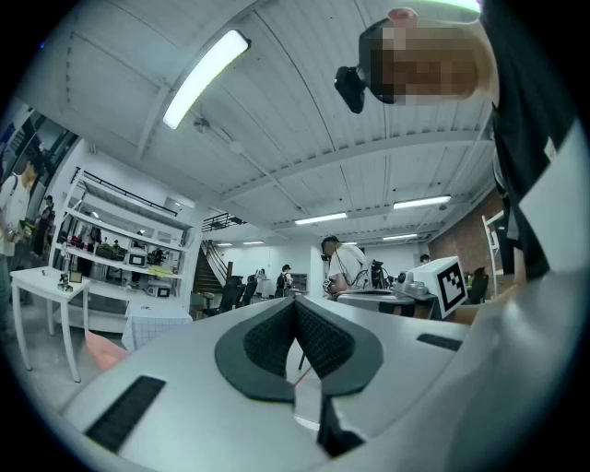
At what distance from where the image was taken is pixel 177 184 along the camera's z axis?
2202 millimetres

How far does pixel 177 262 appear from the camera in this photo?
2.114 meters

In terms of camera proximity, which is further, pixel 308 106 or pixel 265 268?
pixel 265 268

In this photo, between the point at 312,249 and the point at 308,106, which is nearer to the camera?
the point at 308,106

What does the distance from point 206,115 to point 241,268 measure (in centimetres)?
560.2

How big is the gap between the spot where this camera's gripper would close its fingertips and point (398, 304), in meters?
0.126

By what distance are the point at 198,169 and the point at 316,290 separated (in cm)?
528.0

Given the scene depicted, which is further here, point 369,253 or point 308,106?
point 369,253

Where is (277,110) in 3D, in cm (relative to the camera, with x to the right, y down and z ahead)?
(-16.1, -137.1, 127.0)

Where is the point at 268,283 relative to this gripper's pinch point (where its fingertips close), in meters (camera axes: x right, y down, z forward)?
(-0.933, 1.997, 5.118)

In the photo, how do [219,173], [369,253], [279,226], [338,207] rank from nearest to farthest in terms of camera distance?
[219,173]
[338,207]
[279,226]
[369,253]

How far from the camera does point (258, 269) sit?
550.3 cm

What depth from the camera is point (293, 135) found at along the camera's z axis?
160.2cm

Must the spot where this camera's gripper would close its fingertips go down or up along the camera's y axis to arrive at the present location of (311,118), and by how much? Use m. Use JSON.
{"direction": "up", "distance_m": 1.378}

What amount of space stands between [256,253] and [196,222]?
343.4 centimetres

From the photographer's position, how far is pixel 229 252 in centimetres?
617.0

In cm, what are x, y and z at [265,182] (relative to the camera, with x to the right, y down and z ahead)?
(-46.2, -87.1, 234.7)

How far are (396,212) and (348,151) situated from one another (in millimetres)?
2715

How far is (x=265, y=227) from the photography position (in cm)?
438.2

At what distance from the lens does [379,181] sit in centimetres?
227.7

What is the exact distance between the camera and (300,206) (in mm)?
3330

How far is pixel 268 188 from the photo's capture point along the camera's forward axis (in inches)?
108.65

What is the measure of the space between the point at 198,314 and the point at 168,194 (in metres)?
6.519

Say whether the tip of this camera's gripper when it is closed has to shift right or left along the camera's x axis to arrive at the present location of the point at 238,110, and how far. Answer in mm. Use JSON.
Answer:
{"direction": "left", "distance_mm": 627}

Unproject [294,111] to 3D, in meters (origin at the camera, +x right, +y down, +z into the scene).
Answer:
(0.026, -1.361, 1.279)

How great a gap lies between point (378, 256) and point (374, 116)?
534.3cm

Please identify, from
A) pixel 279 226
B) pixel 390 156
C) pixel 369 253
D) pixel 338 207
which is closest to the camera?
pixel 390 156
